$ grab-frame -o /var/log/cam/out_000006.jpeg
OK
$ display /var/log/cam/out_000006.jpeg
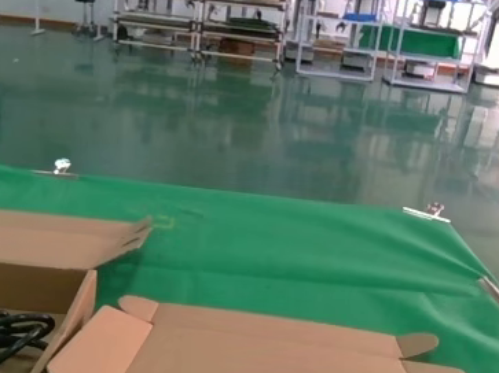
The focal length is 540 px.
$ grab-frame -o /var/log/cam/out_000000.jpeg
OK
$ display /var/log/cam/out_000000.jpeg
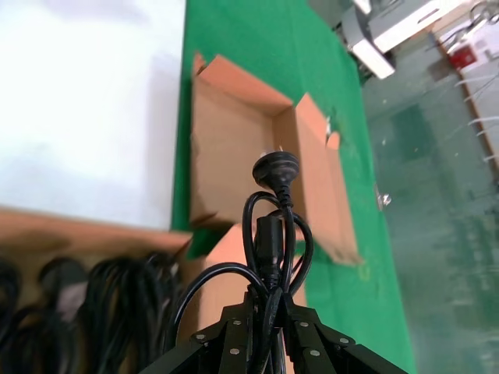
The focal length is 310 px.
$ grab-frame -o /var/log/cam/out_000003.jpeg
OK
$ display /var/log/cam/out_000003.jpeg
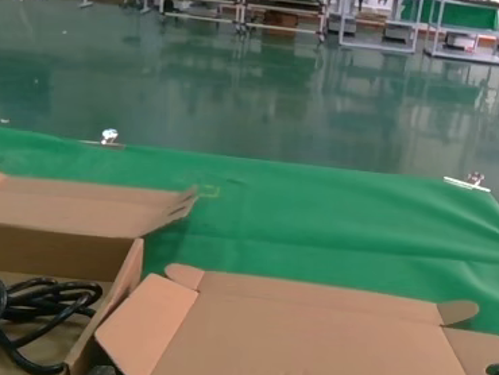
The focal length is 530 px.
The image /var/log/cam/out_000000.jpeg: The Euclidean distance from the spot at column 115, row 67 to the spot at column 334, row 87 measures two feet.
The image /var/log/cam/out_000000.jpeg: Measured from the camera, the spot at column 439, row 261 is eleven feet away.
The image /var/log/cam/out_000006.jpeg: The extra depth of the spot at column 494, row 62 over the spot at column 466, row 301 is eighteen feet.
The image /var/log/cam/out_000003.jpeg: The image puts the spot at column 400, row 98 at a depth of thirteen feet.
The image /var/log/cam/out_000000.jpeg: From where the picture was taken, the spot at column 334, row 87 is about three feet away.
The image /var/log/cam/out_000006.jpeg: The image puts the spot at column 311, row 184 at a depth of ten feet.
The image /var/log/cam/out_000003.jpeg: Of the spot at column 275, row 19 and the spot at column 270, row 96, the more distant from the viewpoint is the spot at column 275, row 19.
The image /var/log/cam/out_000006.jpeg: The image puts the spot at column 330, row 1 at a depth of nineteen feet.
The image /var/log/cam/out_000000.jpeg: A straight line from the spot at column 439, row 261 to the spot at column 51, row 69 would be thirteen feet long.
